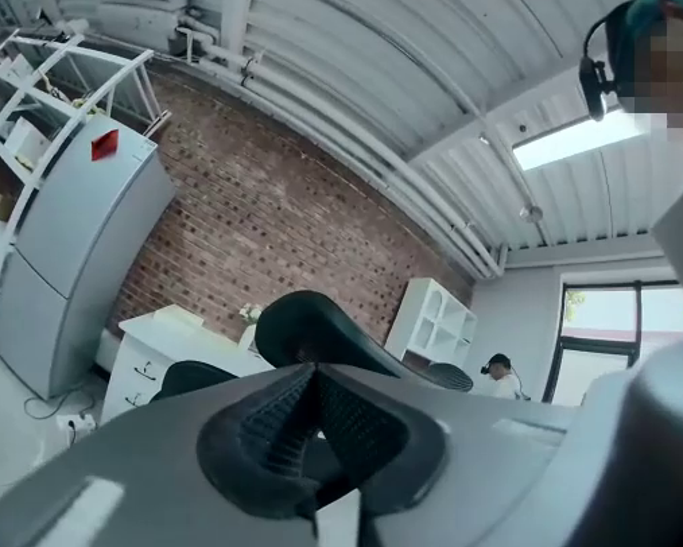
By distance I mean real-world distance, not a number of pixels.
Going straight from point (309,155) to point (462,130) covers 4.2ft.
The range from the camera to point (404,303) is 6.4ft.
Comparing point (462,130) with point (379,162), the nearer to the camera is point (462,130).
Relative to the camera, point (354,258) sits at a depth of 6.0ft.
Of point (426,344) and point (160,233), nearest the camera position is point (160,233).
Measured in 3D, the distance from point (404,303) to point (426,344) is 1.4ft.
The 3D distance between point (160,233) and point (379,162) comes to 6.1ft.
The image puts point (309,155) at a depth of 5.4ft.
